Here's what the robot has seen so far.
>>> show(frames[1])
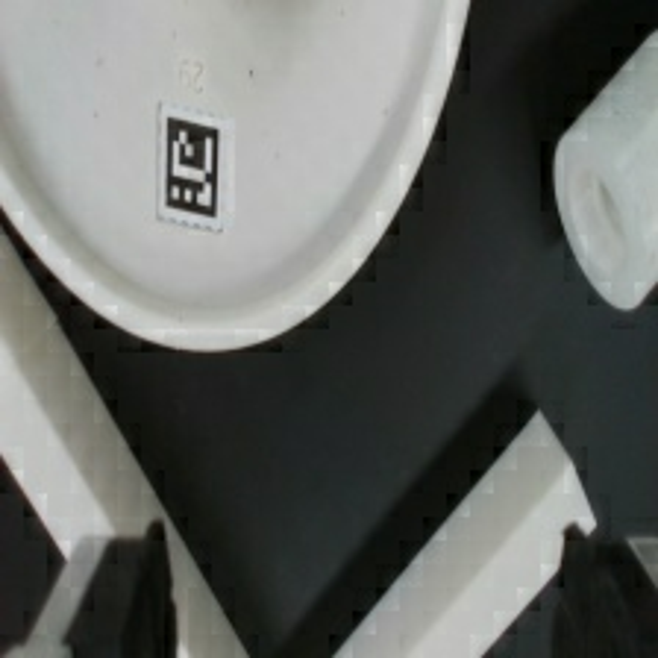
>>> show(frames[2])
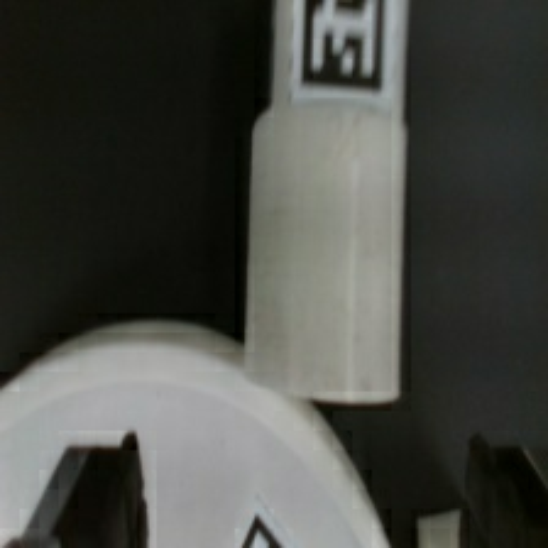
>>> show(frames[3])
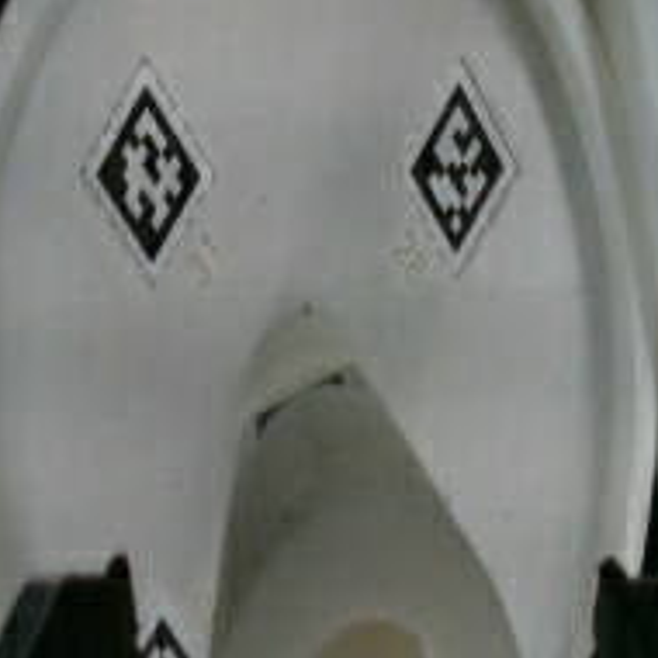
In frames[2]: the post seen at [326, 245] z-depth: 9.0 cm
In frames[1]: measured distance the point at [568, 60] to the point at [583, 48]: 0.6 cm
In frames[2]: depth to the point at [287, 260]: 9.2 cm
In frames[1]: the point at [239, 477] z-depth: 21.1 cm
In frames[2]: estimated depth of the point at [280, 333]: 9.3 cm
